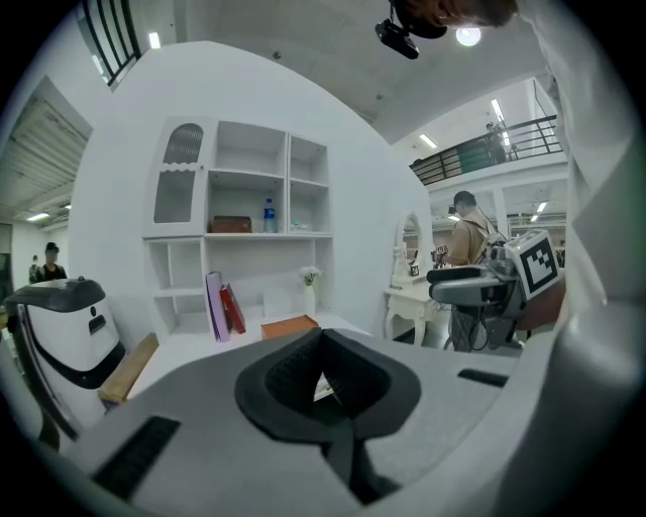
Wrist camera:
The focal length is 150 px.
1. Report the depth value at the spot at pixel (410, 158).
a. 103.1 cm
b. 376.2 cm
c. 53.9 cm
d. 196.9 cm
b.
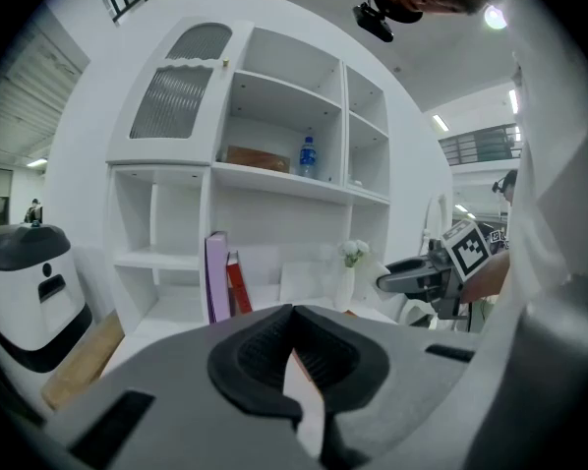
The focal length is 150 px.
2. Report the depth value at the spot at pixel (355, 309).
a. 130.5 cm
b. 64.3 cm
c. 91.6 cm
b.
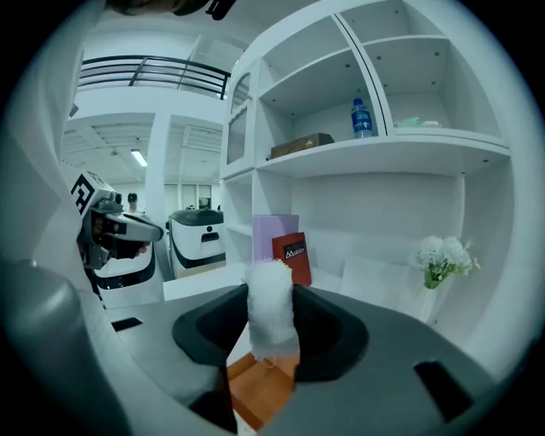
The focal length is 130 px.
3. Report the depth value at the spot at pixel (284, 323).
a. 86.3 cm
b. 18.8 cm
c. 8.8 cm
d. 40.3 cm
c.
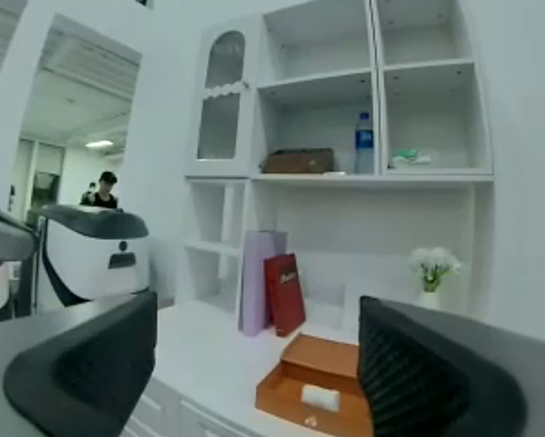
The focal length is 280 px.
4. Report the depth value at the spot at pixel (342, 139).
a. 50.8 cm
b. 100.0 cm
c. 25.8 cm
b.
